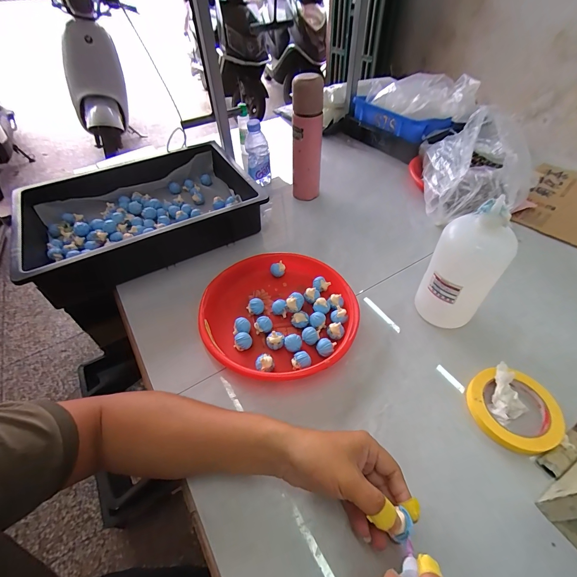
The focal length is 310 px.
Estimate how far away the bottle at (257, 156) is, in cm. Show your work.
Opposite edges: (253, 118), (261, 186)
Real span ~ 16.5 cm
Span in pixels = sqrt((261 - 253)**2 + (186 - 118)**2) = 68 px
Depth = focal length * real span / span in pixels = 310 * 16.5 / 68 = 75.2 cm
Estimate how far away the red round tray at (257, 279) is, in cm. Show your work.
Opposite edges: (197, 318), (360, 318)
Real span ~ 27.7 cm
Span in pixels = 360 - 197 = 163 px
Depth = focal length * real span / span in pixels = 310 * 27.7 / 163 = 52.7 cm
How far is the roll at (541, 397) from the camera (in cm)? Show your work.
Opposite edges: (473, 377), (558, 445)
Real span ~ 14.6 cm
Span in pixels = sqrt((558 - 473)**2 + (445 - 377)**2) = 109 px
Depth = focal length * real span / span in pixels = 310 * 14.6 / 109 = 41.5 cm
